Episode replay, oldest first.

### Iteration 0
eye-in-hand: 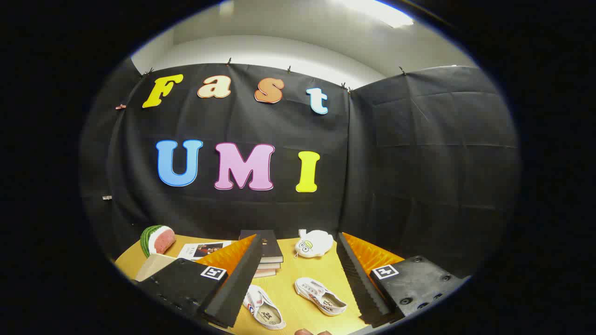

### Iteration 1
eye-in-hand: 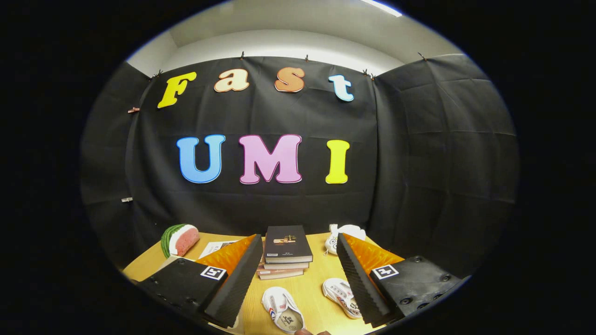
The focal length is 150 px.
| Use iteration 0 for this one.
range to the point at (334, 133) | 114.7 centimetres |
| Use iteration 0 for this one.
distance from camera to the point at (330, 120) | 113.6 centimetres |
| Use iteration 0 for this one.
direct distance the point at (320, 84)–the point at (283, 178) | 96.7 centimetres |
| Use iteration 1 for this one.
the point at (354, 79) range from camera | 98.1 centimetres |
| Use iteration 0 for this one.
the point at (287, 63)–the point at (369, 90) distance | 77.1 centimetres |
